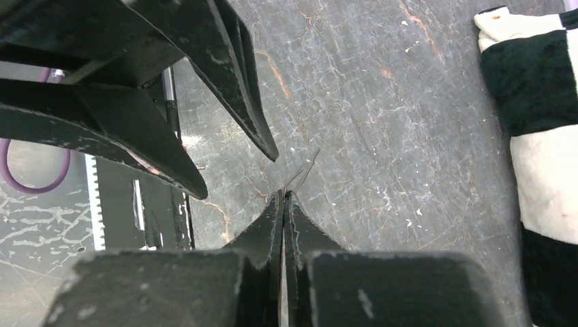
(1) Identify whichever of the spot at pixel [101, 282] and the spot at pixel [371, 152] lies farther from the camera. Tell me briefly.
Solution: The spot at pixel [371, 152] is deeper.
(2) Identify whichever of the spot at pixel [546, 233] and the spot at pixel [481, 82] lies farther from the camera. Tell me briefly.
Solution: The spot at pixel [481, 82] is deeper.
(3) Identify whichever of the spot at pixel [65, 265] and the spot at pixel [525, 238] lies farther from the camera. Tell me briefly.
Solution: The spot at pixel [525, 238] is deeper.
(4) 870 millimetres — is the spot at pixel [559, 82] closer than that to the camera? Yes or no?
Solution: Yes.
